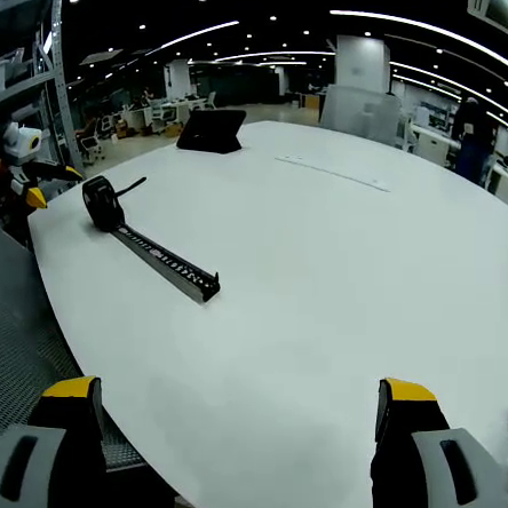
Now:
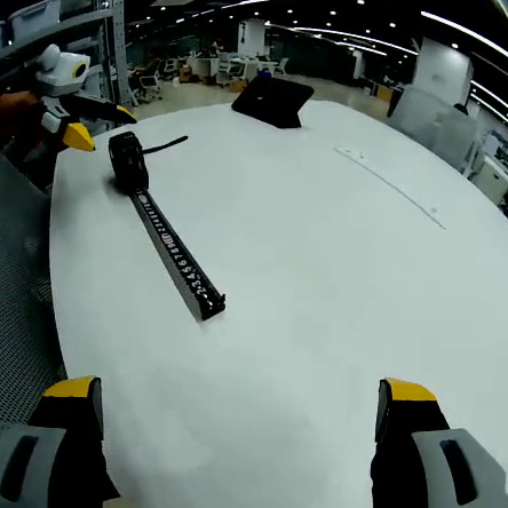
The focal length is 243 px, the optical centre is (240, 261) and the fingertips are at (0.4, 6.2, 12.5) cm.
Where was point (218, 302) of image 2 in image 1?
[213, 283]
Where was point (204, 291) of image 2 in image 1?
[198, 278]
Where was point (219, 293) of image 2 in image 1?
[211, 275]
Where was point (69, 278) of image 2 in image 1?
[68, 305]
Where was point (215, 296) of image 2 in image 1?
[209, 279]
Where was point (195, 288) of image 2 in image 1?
[191, 279]
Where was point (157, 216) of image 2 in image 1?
[140, 239]
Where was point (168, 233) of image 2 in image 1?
[155, 248]
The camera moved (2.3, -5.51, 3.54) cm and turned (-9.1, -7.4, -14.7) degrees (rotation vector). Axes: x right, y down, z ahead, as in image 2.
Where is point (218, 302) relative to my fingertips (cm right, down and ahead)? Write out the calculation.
In image 1: (213, 283)
Lens distortion: small
Corrected for the turn = (213, 283) rotated by (9.1, 7.4, 14.7) degrees = (244, 241)
Shift in y = 241 − 302 = -61 px
Pixels from centre = 241 − 261 = -20 px
Depth = (focal length × move down − pixels from centre × move ahead) ÷ shift = (243 × (-5.51) − (-20) × 3.54) ÷ (-61) = (-1338.93 − (-70.8)) ÷ (-61) = -1268.13 ÷ (-61) = 20.8 cm
Right of the camera = (x − centre x) × depth ÷ focal length = (218 − 240) × 20.8 ÷ 243 = -1.9 cm
Down from the camera = (y − centre y) × depth ÷ focal length = (302 − 261) × 20.8 ÷ 243 = 3.5 cm
Offset = (right, down, depth) − fingertips = (-1.9, 3.5, 20.8) − (0.4, 6.2, 12.5) = (-2.3, -2.7, 8.3) cm
Between the fingers? no
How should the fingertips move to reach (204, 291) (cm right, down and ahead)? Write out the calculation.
In image 1: (198, 278)
Lens distortion: small
Corrected for the turn = (198, 278) rotated by (9.1, 7.4, 14.7) degrees = (231, 233)
Shift in y = 233 − 291 = -58 px
Pixels from centre = 233 − 261 = -28 px
Depth = (focal length × move down − pixels from centre × move ahead) ÷ shift = (243 × (-5.51) − (-28) × 3.54) ÷ (-58) = (-1338.93 − (-99.12)) ÷ (-58) = -1239.81 ÷ (-58) = 21.4 cm
Right of the camera = (x − centre x) × depth ÷ focal length = (204 − 240) × 21.4 ÷ 243 = -3.2 cm
Down from the camera = (y − centre y) × depth ÷ focal length = (291 − 261) × 21.4 ÷ 243 = 2.6 cm
Offset = (right, down, depth) − fingertips = (-3.2, 2.6, 21.4) − (0.4, 6.2, 12.5) = (-3.6, -3.6, 8.9) cm
Between the fingers? no
